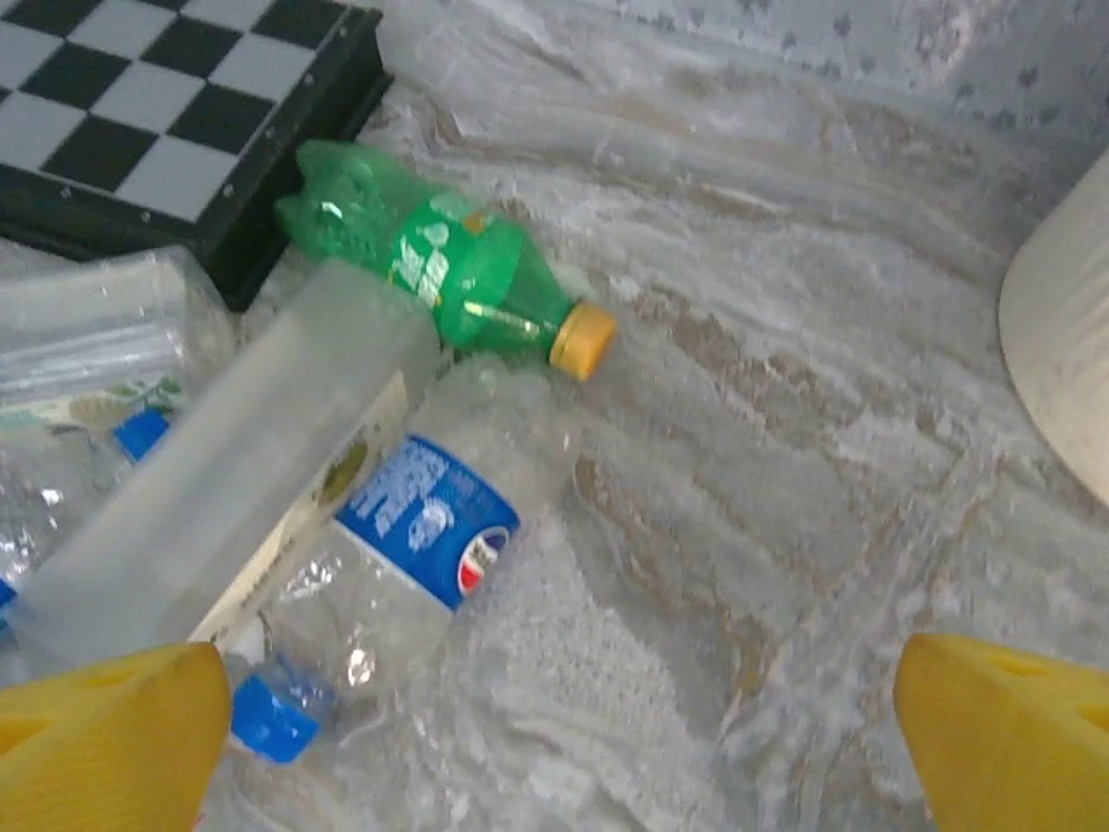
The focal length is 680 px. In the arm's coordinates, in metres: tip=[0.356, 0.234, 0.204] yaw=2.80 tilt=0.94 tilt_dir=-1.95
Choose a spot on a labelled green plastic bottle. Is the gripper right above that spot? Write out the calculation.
Labelled green plastic bottle: pixel (364, 208)
Where the gripper would land: (545, 743)
Gap right in the picture ≈ -0.075 m
Gap up in the picture ≈ 0.203 m
Picture right, in the arm's axes = (cos(yaw), sin(yaw)) = (cos(2.80), sin(2.80)) = (-0.942, 0.335)
Picture up, in the arm's axes = (-sin(yaw), cos(yaw)) = (-0.335, -0.942)
Move = gap right × picture right + gap up × picture up = -0.075 × (-0.942, 0.335) + 0.203 × (-0.335, -0.942) = (0.003, -0.216) m
New position = tip + move = (0.356, 0.234) + (0.003, -0.216) = (0.359, 0.018) m
Length of the move = √(0.003² + (-0.216)²) = 0.216 m
Lined up (within 0.02 m)? 0.216 ≥ 0.02, so no
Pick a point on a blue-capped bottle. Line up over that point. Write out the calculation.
Blue-capped bottle: pixel (487, 455)
Where the gripper would land: (545, 743)
Gap right in the picture ≈ -0.020 m
Gap up in the picture ≈ 0.089 m
Picture right, in the arm's axes = (cos(yaw), sin(yaw)) = (cos(2.80), sin(2.80)) = (-0.942, 0.335)
Picture up, in the arm's axes = (-sin(yaw), cos(yaw)) = (-0.335, -0.942)
Move = gap right × picture right + gap up × picture up = -0.020 × (-0.942, 0.335) + 0.089 × (-0.335, -0.942) = (-0.011, -0.091) m
New position = tip + move = (0.356, 0.234) + (-0.011, -0.091) = (0.345, 0.143) m
Length of the move = √((-0.011)² + (-0.091)²) = 0.092 m
Already lined up (within 0.02 m)? 0.092 ≥ 0.02, so no
